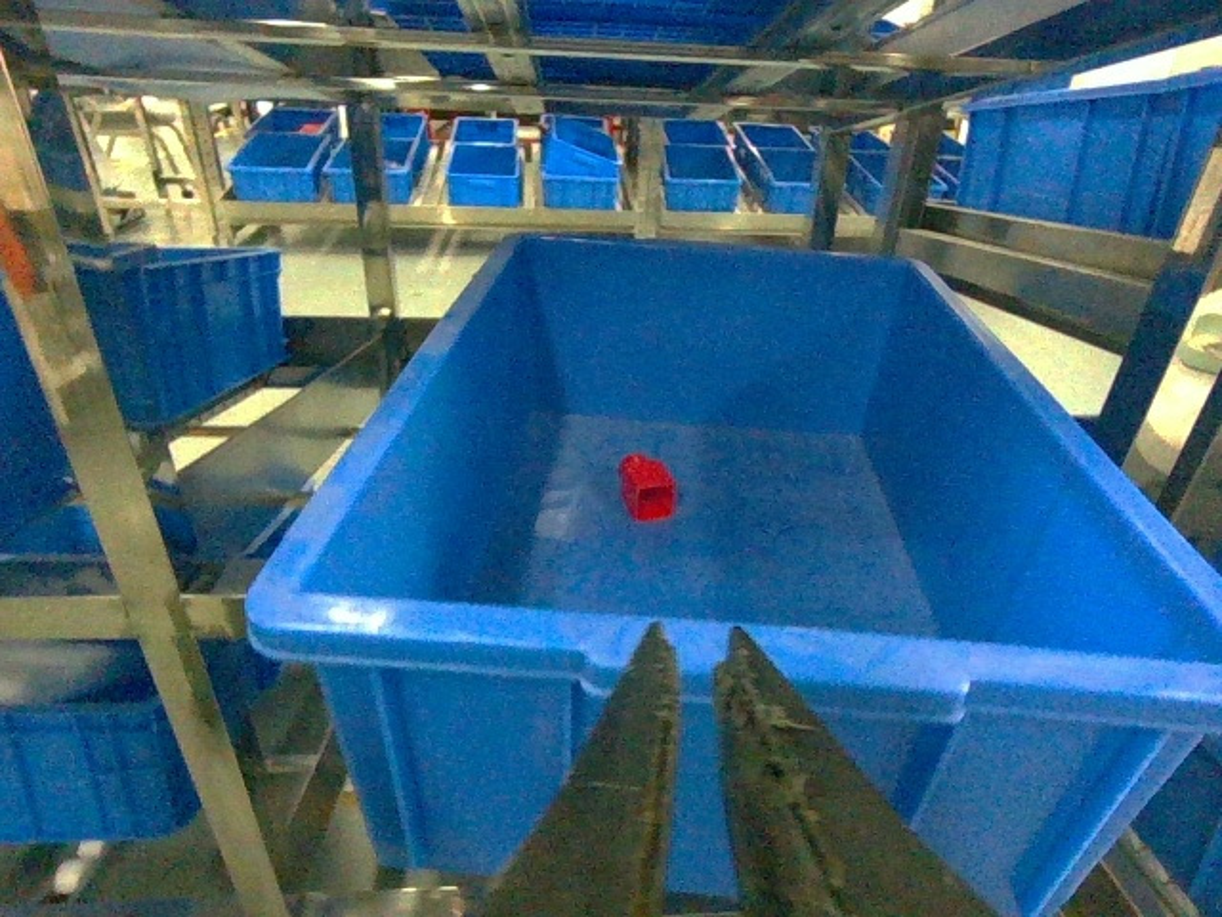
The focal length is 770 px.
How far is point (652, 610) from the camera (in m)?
0.520
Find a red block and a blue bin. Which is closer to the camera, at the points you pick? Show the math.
Red block: pixel (646, 482), depth ~ 60.3 cm
Blue bin: pixel (1110, 161), depth ~ 90.3 cm
Depths: 60.3 < 90.3
Closer to the camera: red block
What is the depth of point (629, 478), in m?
0.618
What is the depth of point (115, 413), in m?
0.434
